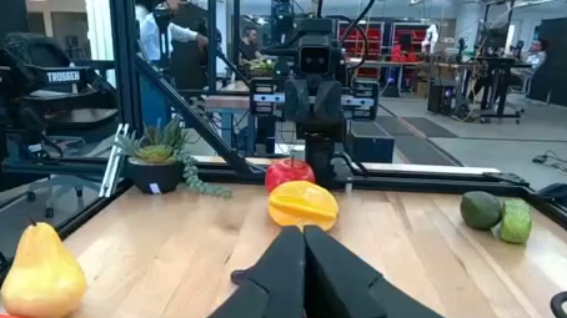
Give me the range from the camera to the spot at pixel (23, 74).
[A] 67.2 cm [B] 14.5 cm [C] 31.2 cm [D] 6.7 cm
[A] 67.2 cm
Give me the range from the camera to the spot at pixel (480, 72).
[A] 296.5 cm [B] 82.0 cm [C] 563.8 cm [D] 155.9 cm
[C] 563.8 cm
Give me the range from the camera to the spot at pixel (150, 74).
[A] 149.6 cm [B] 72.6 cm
[B] 72.6 cm
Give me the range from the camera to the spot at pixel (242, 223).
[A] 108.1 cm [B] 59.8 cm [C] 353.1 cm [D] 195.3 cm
[B] 59.8 cm
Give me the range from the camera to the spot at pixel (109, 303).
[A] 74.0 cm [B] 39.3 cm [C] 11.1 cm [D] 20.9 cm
[B] 39.3 cm
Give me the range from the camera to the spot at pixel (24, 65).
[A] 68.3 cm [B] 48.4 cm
[A] 68.3 cm
